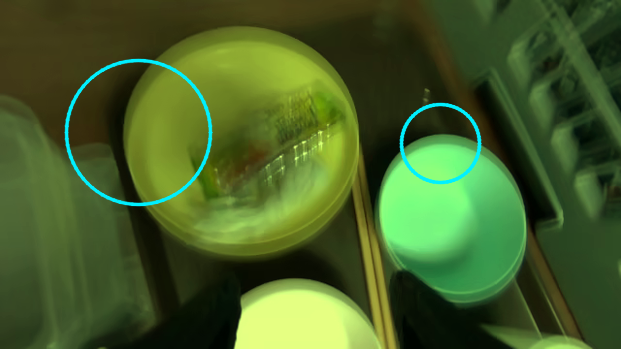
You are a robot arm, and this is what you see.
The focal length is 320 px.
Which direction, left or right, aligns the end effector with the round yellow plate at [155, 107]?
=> Left.
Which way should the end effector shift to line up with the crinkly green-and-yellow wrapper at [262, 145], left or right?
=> Left.
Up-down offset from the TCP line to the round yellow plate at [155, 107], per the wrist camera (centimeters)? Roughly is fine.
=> Up by 1 centimetre.
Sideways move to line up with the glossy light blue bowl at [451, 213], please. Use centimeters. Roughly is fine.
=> Right by 12 centimetres.
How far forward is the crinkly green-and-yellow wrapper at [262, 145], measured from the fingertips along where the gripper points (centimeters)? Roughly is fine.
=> 17 centimetres.
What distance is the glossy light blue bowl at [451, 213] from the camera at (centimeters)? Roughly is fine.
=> 28 centimetres.
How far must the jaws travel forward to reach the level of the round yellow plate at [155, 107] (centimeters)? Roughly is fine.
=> 18 centimetres.
